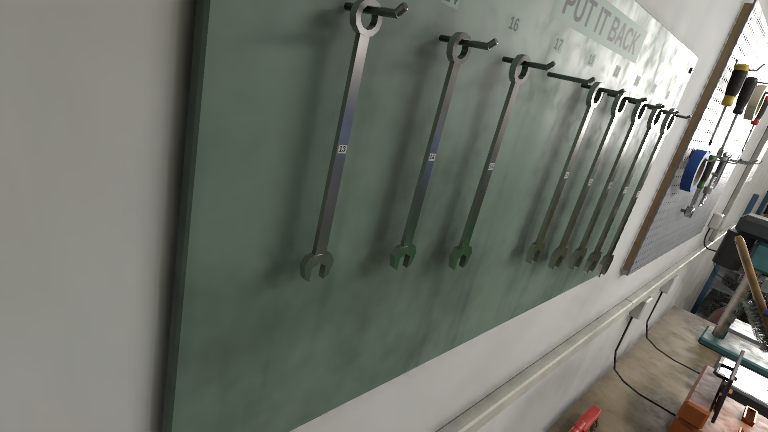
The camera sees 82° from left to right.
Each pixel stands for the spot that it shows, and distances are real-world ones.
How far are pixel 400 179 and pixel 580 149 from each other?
38.5 cm

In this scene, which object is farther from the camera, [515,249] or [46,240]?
[515,249]

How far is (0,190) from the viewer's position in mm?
212

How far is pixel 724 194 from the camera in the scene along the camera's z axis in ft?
7.418

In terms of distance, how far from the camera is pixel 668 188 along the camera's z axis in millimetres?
1147

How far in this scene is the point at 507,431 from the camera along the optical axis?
3.575 feet

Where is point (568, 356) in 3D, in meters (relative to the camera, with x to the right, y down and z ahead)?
(0.459, 0.350, 1.099)

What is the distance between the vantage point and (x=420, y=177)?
1.234ft

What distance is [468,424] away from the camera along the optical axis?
77.3cm

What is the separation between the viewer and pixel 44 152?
0.714ft

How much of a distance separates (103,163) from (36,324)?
9.9 cm

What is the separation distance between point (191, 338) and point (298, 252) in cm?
9.5

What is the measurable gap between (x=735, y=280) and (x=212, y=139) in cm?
473.9

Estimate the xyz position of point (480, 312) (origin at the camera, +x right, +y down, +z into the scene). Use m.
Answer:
(0.139, 0.139, 0.637)

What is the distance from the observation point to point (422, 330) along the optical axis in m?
0.535

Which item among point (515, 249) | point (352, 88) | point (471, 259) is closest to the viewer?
point (352, 88)

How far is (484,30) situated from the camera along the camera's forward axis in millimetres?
390

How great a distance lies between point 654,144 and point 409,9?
0.809 m

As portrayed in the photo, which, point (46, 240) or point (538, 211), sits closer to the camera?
point (46, 240)

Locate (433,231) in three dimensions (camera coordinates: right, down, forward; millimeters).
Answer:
(52, 16, 464)

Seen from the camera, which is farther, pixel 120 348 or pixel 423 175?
pixel 423 175

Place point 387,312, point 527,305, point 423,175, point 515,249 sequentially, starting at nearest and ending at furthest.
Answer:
point 423,175, point 387,312, point 515,249, point 527,305

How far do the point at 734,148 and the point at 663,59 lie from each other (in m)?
1.273
